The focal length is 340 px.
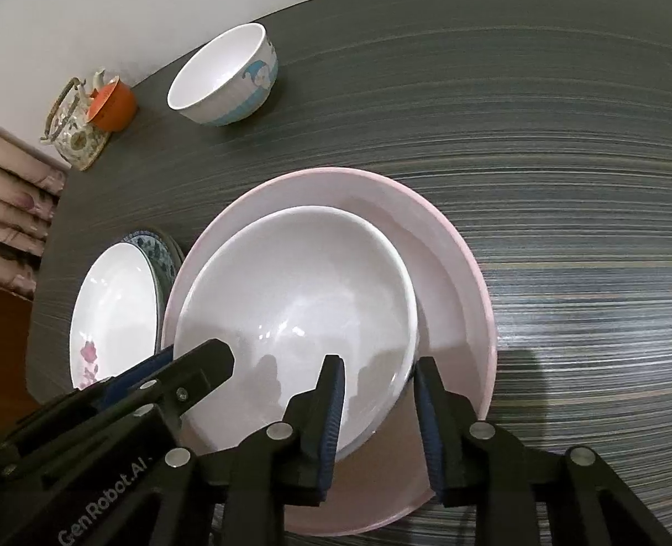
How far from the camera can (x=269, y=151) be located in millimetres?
278

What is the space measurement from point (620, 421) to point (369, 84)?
307 millimetres

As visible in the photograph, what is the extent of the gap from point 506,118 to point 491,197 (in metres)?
0.068

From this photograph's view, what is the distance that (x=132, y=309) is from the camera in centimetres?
28.1

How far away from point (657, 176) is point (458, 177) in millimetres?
148

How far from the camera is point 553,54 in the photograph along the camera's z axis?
0.199m

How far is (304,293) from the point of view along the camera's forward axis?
6.93 inches

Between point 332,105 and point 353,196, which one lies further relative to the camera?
point 332,105

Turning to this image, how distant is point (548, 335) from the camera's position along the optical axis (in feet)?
0.509

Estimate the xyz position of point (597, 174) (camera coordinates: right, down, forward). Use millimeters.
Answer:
(167, -66, 166)

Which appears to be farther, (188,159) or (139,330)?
(188,159)

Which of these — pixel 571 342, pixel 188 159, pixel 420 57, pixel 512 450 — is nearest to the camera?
pixel 512 450

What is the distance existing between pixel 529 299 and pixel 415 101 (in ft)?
0.559

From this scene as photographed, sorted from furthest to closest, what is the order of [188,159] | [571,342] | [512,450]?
[188,159] > [571,342] > [512,450]

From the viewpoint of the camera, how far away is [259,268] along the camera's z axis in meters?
0.173

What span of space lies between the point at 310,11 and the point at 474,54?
0.796 ft

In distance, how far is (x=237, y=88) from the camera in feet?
0.826

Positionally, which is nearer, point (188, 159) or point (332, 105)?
point (332, 105)

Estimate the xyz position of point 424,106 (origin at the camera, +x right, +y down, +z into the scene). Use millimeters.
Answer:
(64, -127, 230)

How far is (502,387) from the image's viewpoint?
0.527ft

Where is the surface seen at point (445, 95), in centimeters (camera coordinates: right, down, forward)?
(8.0, -13.8, 22.6)

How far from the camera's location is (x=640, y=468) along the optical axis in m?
0.110

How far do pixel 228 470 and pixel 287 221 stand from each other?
114 millimetres
